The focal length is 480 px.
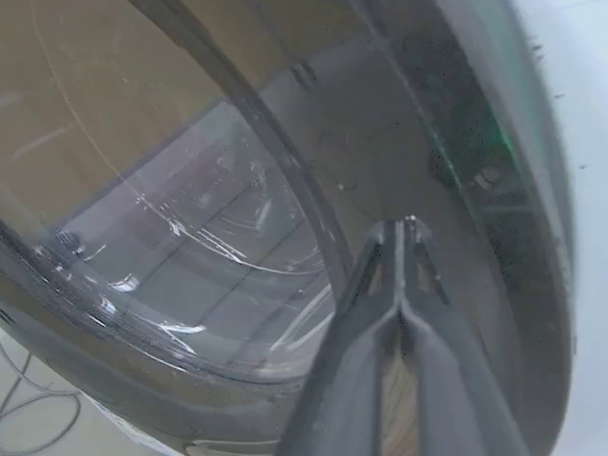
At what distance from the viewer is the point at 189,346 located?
1.245 ft

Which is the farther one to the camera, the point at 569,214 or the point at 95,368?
the point at 95,368

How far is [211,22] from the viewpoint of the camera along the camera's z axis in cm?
12.1

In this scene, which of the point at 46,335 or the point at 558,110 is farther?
the point at 46,335

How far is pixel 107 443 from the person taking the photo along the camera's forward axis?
2.562ft

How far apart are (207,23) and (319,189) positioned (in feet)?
0.170

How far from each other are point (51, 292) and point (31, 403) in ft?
2.019

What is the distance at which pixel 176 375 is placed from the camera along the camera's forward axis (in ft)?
1.244

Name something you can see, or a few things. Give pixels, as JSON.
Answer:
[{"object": "washing machine door", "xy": [65, 105]}]

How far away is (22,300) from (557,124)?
1.377 ft

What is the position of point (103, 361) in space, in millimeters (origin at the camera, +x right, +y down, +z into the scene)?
(-156, 105, 409)

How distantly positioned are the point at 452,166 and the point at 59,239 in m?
0.364

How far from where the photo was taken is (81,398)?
2.865 ft

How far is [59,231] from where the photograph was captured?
391 mm

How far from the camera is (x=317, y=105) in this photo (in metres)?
0.117

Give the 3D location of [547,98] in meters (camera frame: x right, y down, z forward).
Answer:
(0.066, -0.035, 0.116)

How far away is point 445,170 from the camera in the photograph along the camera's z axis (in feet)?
0.346
